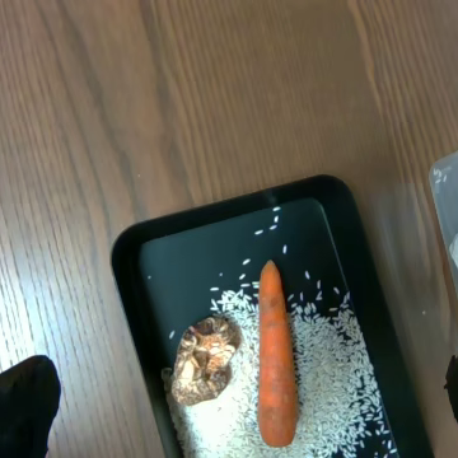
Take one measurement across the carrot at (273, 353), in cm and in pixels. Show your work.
True span ≈ 2.4 cm
Edges: (260, 353), (291, 353)
Span in the image = 291 - 260 = 31 px
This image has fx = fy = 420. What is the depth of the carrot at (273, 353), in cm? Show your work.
Depth = focal length * true span / span in the image = 420 * 2.4 / 31 = 32.5 cm
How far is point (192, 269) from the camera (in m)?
0.325
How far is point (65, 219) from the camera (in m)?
0.310
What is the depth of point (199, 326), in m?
0.307
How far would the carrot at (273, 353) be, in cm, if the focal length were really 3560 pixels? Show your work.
Depth = focal length * true span / span in the image = 3560 * 2.4 / 31 = 275.6 cm
